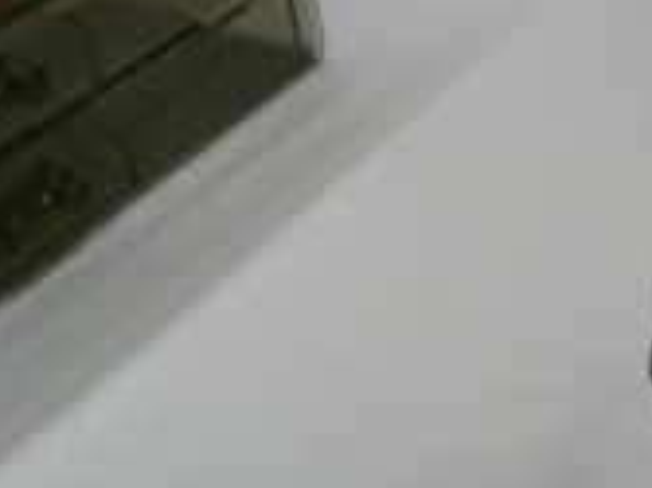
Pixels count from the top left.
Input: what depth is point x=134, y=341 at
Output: I'd estimate 20.3 cm.
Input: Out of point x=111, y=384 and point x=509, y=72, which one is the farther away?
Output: Point x=509, y=72, it's more distant.
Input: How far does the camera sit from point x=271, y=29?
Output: It's 26.3 cm away.
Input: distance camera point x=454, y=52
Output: It's roughly 28.1 cm from the lens.
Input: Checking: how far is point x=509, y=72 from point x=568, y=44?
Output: Close to 2.2 cm.
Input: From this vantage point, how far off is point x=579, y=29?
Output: I'd estimate 27.9 cm.
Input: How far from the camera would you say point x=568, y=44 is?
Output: Point x=568, y=44 sits about 27.3 cm away.
